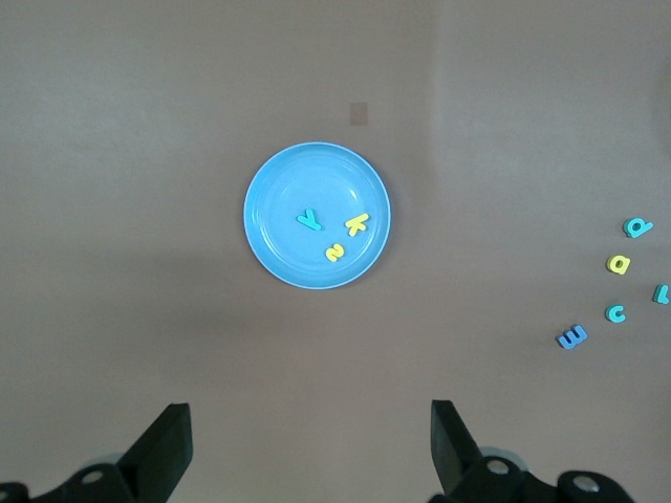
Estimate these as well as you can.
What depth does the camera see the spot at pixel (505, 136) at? 54.9 cm or so.
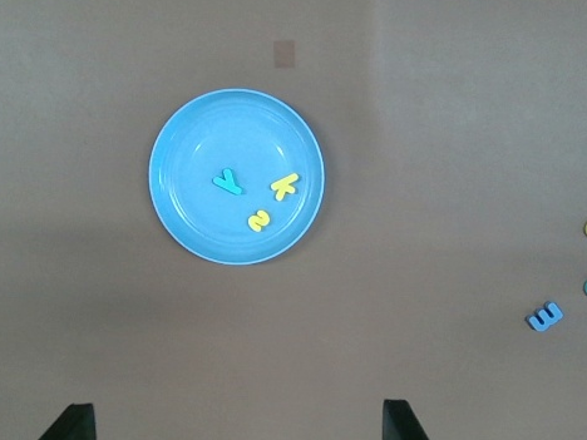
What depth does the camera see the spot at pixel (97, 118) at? 55.6 cm or so.
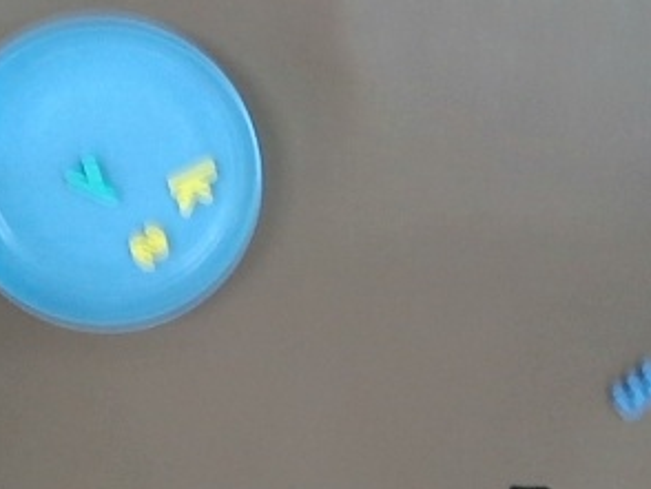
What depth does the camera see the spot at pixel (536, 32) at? 57.4 cm or so.
